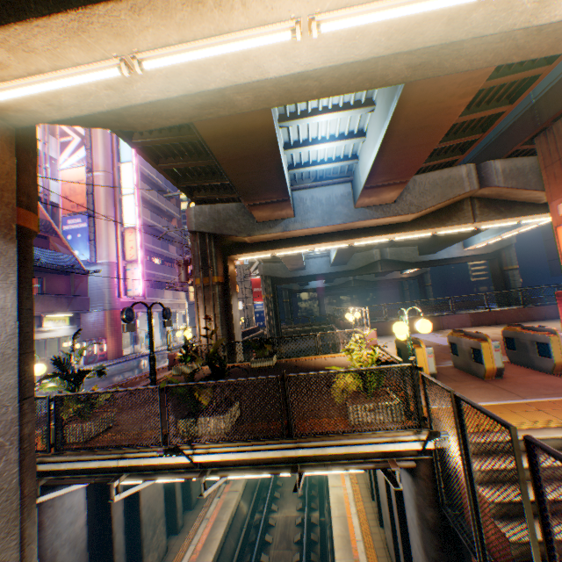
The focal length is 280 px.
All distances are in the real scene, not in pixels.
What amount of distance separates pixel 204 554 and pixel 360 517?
6246 millimetres

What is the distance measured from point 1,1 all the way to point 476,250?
42.2 meters

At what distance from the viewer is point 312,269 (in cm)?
3728

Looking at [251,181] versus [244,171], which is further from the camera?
[251,181]

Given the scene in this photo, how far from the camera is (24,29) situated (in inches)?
134

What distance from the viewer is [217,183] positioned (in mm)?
13797

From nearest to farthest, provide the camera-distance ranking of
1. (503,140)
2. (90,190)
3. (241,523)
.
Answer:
(241,523)
(503,140)
(90,190)

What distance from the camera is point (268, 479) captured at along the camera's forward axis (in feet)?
55.5

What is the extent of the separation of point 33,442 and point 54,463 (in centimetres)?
131

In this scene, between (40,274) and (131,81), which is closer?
(131,81)

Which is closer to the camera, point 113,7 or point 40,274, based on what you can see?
point 113,7

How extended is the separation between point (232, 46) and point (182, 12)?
667 millimetres

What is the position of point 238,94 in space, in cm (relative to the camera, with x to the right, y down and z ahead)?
(-84, -369, 555)

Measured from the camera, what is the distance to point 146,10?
10.9ft

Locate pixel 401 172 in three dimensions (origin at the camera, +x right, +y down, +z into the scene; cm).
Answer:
(504, -453, 1173)

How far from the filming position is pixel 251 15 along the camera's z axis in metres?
3.52

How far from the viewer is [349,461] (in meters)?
5.42

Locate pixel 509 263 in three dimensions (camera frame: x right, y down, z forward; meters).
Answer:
(28.54, -2.14, 35.06)

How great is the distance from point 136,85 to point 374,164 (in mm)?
8798

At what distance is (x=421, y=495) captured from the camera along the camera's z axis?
17.7 feet

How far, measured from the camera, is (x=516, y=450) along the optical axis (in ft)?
9.34

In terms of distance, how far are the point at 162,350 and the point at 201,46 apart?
101 ft

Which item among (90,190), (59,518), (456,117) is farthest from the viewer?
(90,190)
